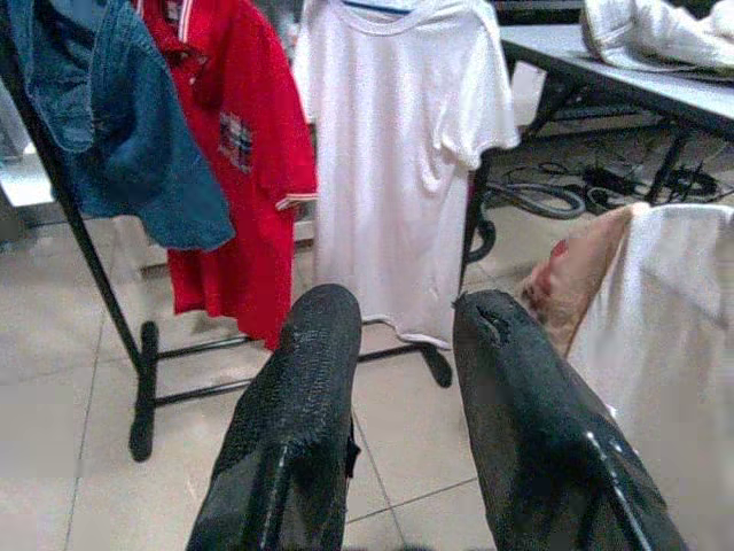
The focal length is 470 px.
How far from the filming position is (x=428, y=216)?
2.894ft

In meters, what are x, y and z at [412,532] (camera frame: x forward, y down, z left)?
(0.824, 0.459, -0.073)

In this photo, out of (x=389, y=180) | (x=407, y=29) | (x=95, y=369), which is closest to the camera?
(x=407, y=29)

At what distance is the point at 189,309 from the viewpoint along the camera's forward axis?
1.024 m

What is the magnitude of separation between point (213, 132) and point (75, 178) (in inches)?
9.14

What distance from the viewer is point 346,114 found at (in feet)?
2.798

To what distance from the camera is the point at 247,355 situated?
1122 mm

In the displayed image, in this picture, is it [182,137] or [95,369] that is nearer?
[182,137]

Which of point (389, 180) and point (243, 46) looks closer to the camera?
point (243, 46)

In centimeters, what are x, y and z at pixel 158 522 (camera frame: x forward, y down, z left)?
(82.2, 44.2, 37.7)

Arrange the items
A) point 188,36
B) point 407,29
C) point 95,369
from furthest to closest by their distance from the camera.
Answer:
point 95,369
point 407,29
point 188,36

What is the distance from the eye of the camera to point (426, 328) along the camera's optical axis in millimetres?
1059

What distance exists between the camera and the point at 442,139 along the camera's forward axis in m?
0.778

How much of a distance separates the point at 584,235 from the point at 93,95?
61.3 cm

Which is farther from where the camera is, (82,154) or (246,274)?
(246,274)

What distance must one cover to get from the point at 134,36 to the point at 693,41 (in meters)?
0.698

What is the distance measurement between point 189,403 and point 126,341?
0.625 feet

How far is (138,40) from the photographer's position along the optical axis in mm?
568

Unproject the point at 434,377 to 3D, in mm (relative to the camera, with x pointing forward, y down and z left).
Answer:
(1062, 235, -144)

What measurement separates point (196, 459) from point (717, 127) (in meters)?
0.976

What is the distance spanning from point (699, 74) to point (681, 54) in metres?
0.034

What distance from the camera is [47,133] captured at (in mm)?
659

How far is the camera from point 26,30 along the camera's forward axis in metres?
0.592
